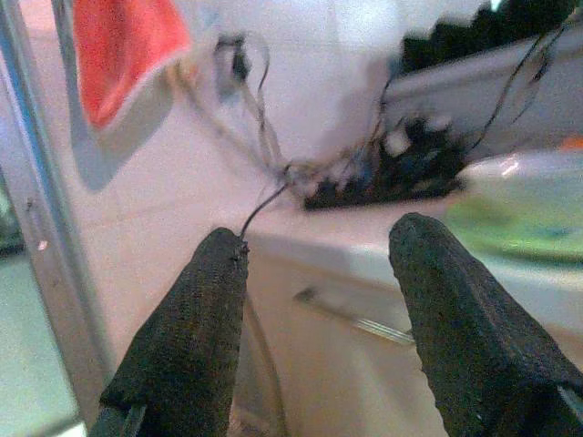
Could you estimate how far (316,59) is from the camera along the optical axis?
0.82 meters

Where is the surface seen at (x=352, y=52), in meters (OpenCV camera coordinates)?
(0.144, -0.414, 0.880)

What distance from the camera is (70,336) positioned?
679mm

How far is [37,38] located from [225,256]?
626 millimetres

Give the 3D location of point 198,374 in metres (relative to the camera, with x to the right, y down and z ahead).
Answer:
(-0.016, 0.026, 0.064)

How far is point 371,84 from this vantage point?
925 millimetres

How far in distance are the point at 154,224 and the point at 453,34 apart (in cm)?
76.1

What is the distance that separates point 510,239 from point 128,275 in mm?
563

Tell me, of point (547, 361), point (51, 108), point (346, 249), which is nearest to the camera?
point (547, 361)

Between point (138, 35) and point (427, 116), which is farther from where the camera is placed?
point (427, 116)

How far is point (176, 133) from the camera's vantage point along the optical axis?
2.121 feet

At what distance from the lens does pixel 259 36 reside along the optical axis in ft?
2.38

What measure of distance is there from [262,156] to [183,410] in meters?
0.71

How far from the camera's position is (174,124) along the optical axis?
0.64 m

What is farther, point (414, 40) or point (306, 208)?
point (414, 40)

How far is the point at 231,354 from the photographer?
8.0cm

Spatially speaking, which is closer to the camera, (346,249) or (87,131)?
(346,249)

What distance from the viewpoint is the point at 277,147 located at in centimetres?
77.1

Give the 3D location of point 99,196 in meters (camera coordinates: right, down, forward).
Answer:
(-0.308, -0.044, 0.585)

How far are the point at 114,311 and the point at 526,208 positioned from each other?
1.988ft

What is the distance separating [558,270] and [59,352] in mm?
786

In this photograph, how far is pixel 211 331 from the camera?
0.227ft

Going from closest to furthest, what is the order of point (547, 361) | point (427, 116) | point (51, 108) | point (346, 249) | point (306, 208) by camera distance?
point (547, 361) < point (346, 249) < point (51, 108) < point (306, 208) < point (427, 116)
